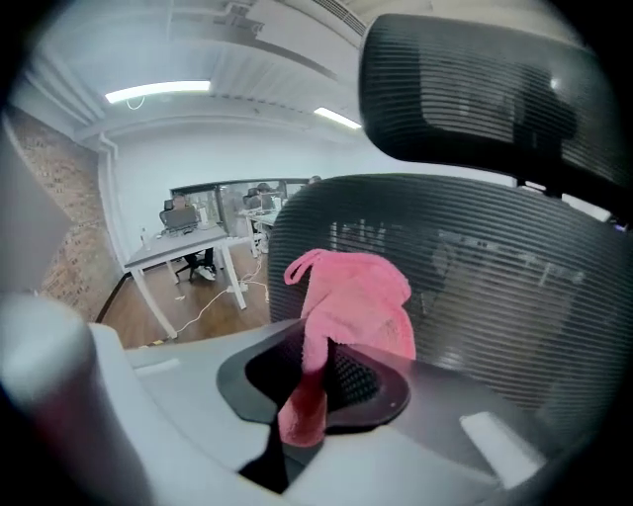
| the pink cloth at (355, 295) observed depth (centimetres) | 10.0 |
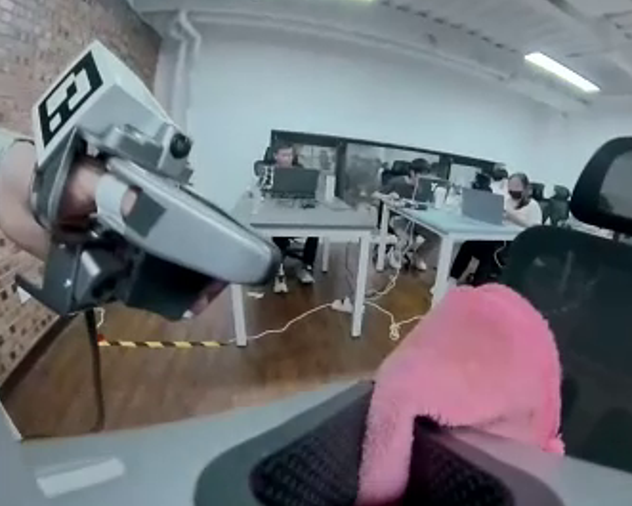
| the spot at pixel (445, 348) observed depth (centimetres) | 8.8 |
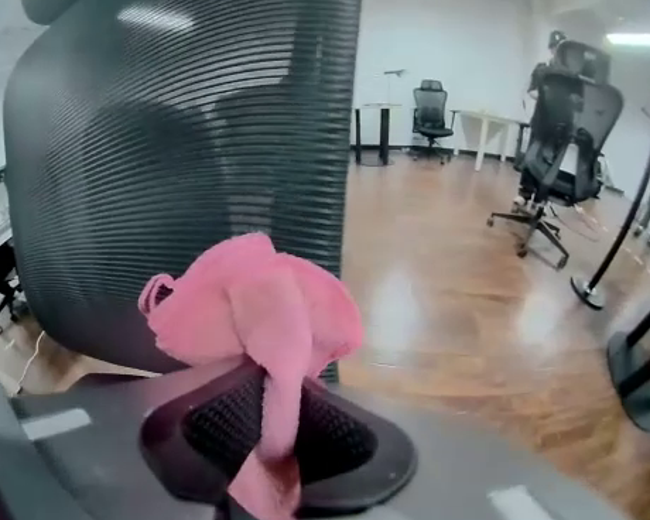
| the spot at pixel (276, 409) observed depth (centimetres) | 8.5 |
